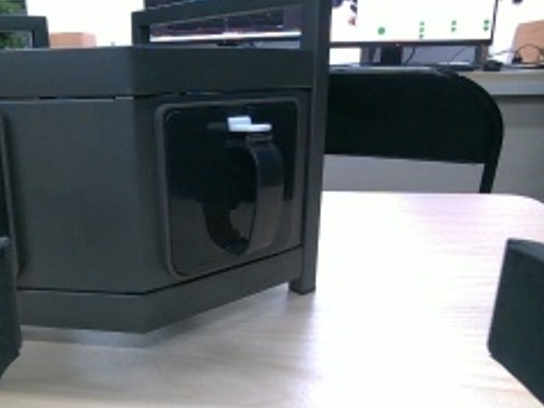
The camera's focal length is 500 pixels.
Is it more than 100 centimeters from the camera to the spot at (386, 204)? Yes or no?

no

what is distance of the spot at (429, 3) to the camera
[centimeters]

about 178.4 centimeters

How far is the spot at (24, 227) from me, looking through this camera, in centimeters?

about 19.1 centimeters

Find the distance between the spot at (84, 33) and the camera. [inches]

about 146.1 inches

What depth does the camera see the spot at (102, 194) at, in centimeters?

about 18.5 centimeters

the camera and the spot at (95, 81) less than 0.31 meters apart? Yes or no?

yes

